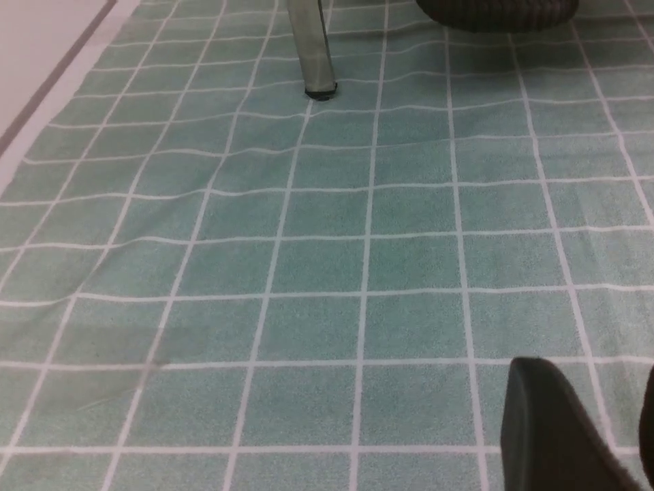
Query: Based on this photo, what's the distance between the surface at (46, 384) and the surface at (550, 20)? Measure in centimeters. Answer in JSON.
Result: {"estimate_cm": 35.5}
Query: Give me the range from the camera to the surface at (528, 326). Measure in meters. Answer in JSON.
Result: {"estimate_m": 0.263}
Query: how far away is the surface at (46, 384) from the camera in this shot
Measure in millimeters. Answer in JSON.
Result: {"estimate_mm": 280}
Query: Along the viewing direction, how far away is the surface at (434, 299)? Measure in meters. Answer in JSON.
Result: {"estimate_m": 0.282}
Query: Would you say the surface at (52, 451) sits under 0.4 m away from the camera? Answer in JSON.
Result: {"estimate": true}
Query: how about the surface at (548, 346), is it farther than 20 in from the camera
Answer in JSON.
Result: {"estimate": false}
